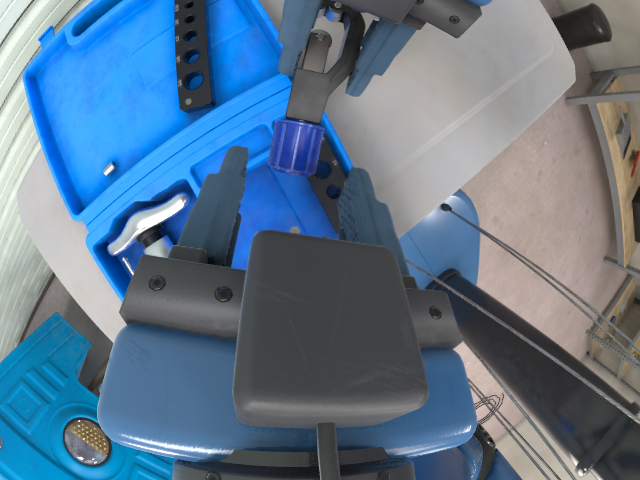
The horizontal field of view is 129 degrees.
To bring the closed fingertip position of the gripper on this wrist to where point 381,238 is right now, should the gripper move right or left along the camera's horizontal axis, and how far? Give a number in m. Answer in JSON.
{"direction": "right", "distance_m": 0.038}

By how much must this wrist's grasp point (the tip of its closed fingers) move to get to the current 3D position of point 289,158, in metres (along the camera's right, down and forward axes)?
(-0.006, -0.016, 0.019)

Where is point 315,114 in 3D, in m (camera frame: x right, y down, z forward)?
(-0.003, -0.080, 0.170)

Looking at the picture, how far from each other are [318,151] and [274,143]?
0.029 meters

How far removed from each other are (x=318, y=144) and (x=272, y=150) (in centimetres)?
3.1

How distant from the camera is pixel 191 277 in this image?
68mm

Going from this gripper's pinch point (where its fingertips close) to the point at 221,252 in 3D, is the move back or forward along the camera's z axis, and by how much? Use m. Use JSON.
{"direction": "back", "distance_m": 0.065}

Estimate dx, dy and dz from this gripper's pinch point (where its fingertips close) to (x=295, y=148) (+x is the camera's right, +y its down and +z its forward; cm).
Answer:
(-0.2, -2.2, 1.5)

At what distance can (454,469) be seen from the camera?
0.433 ft

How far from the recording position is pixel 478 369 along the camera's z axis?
5.012 ft

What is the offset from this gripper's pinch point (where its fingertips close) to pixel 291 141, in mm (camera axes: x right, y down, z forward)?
(-4, -27, 15)

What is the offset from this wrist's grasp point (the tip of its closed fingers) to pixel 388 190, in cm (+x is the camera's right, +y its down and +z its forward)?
(9.2, -2.2, 16.4)

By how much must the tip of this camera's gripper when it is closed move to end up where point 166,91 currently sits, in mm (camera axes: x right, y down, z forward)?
(-150, -124, 90)

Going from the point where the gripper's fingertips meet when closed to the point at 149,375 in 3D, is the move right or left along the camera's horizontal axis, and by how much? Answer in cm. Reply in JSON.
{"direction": "left", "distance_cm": 2.2}

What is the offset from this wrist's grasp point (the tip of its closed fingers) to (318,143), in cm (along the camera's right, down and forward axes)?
(1.2, -2.9, 2.6)

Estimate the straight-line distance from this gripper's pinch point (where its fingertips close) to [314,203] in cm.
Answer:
14.3

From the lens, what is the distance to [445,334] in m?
0.075

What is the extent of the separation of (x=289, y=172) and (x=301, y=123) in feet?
0.106

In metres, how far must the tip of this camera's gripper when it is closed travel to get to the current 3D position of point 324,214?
0.149

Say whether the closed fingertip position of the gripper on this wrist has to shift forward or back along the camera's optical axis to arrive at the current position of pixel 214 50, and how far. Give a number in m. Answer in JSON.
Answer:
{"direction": "forward", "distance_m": 0.085}
